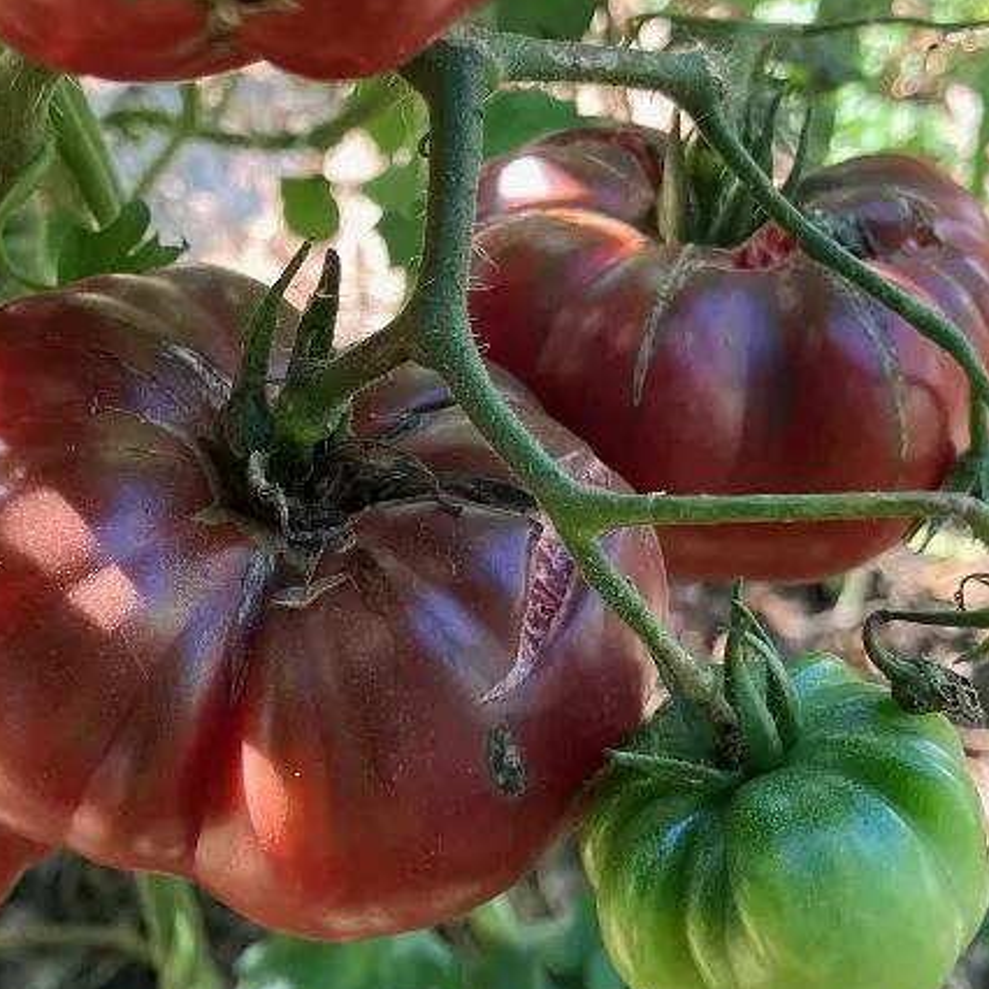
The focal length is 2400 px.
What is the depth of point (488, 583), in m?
0.336
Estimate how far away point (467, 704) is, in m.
0.327
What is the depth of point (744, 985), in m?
0.318
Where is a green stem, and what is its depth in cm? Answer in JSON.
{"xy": [463, 361], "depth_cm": 30.9}
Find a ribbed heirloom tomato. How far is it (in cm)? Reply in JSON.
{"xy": [240, 623], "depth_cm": 33.7}
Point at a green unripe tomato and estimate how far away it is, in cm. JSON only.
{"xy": [797, 864], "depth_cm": 31.2}
